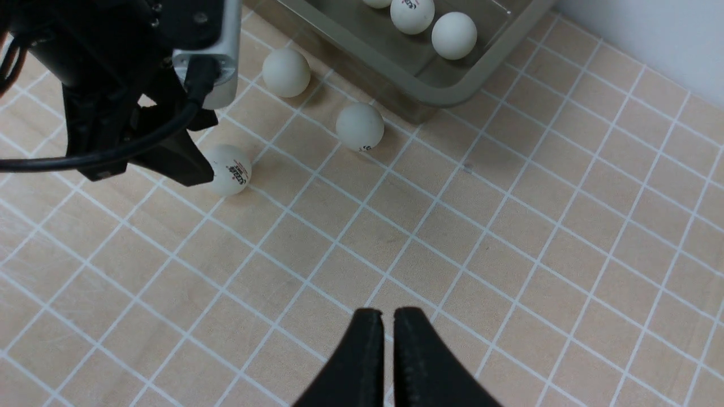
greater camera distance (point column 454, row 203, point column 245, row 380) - point column 454, row 203
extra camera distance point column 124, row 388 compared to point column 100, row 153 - 12.2 cm
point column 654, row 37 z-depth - 47.8 cm
